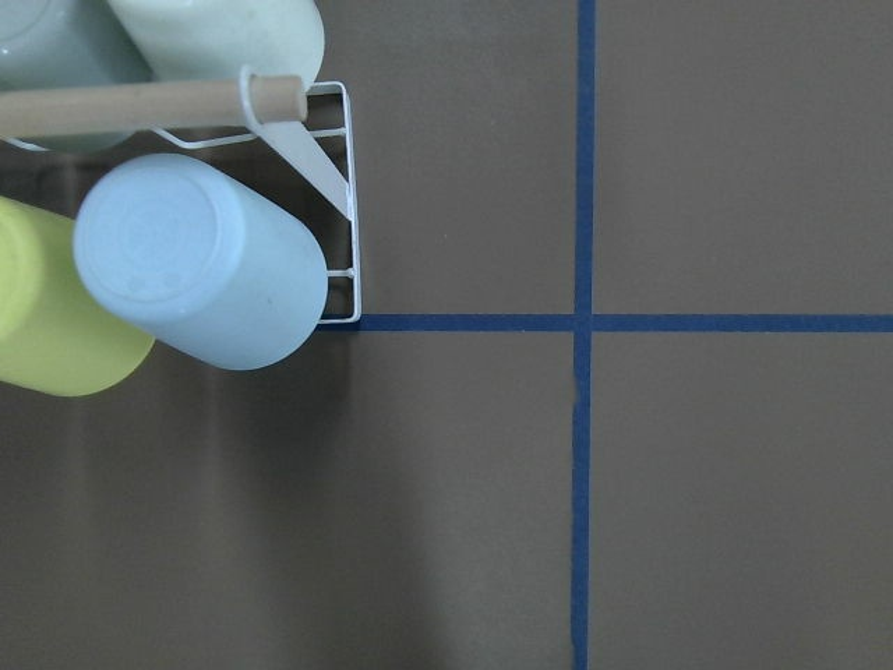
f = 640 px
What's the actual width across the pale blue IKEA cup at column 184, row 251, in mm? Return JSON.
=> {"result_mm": 58}
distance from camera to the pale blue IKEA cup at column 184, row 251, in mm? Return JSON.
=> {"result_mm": 204}
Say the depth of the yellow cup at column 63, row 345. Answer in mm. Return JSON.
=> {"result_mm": 231}
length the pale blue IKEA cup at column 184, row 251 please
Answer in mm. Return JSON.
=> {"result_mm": 101}
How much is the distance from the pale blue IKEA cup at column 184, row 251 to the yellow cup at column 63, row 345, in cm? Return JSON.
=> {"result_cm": 7}
